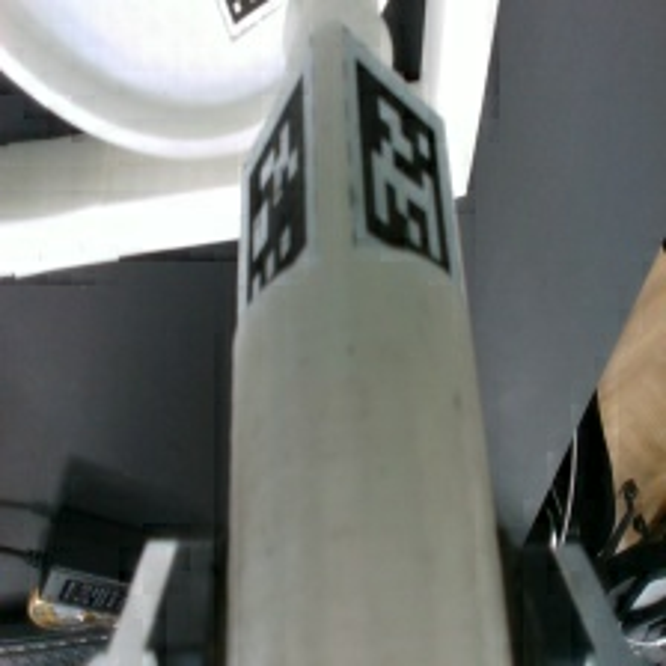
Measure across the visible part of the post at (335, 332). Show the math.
True span: about 4.3 cm
Opposite edges: (236, 332), (468, 332)
Apparent span = 468 - 236 = 232 px
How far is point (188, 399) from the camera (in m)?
0.34
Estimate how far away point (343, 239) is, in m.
0.08
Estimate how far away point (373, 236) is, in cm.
8.0
